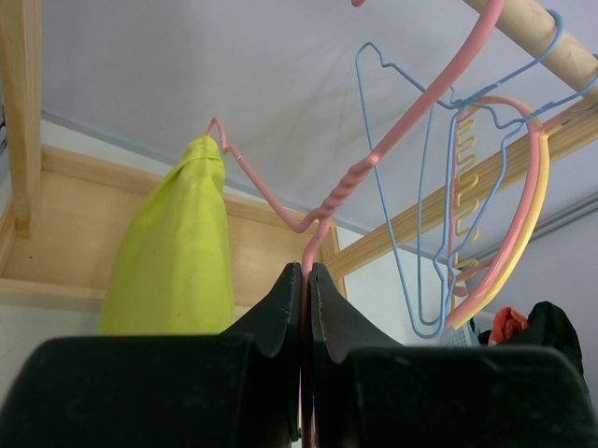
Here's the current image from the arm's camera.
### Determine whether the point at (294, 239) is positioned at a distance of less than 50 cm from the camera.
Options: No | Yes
No

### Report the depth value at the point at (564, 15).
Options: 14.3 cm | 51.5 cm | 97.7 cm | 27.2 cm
51.5 cm

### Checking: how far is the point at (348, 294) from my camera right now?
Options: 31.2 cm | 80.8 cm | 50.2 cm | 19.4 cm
80.8 cm

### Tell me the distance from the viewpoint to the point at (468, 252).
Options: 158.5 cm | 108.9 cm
108.9 cm

